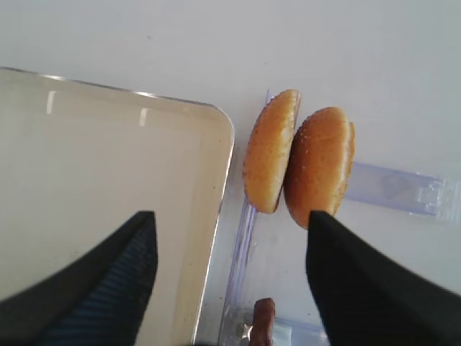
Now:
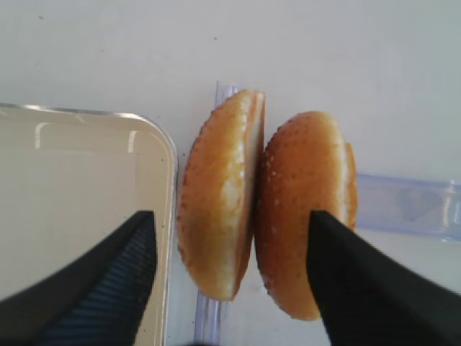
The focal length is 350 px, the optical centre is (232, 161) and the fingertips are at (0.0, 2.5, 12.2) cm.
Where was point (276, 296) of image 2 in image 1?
[295, 215]
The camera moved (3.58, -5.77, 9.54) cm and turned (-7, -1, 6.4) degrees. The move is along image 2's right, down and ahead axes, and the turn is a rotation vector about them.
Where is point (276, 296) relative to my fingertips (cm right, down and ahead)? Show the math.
Match in image 1: (295, 215)
Lens distortion: small
Without the rotation = (295, 215) rotated by (7, 1, -6.4) degrees = (304, 164)
Parallax in y = 164 - 296 = -132 px
Pixels from centre = 164 - 161 = 3 px
Depth = (focal length · move down - pixels from centre · move ahead) / parallax = (350 · (-5.77) - 3 · 9.54) / (-132) = (-2019.5 - 28.62) / (-132) = -2048.12 / (-132) = 15.5 cm
Right of the camera = (x - centre x) · depth / focal length = (276 - 232) · 15.5 / 350 = 1.9 cm
Down from the camera = (y - centre y) · depth / focal length = (296 - 161) · 15.5 / 350 = 6.0 cm
From the fingertips = (right, down, depth) - fingertips = (1.9, 6.0, 15.5) - (0.0, 2.5, 12.2) = (1.9, 3.5, 3.3) cm
Between the fingers? no
